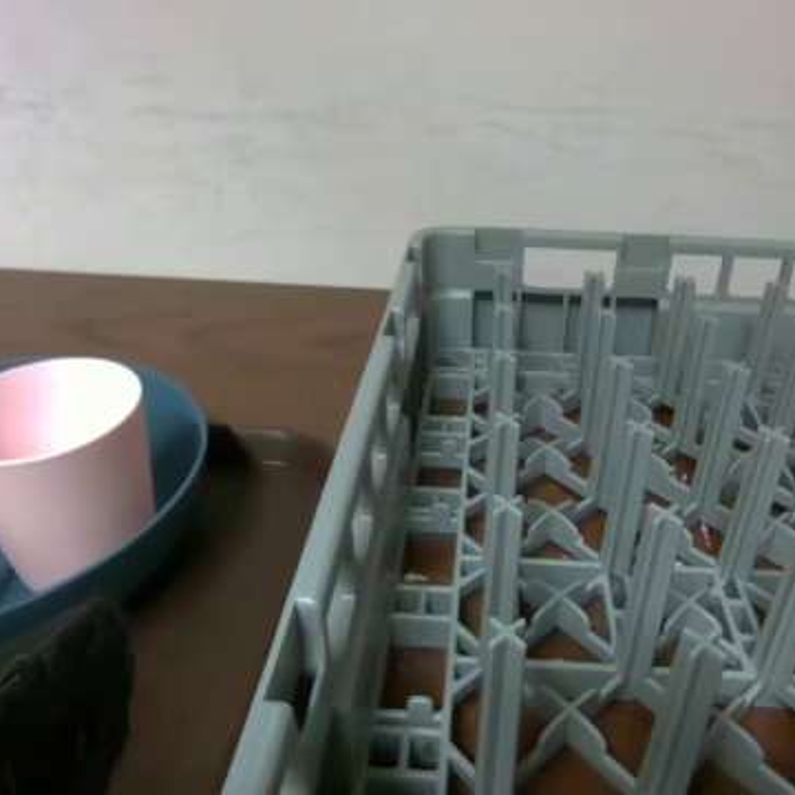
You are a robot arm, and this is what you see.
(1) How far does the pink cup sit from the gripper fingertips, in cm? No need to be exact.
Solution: 22
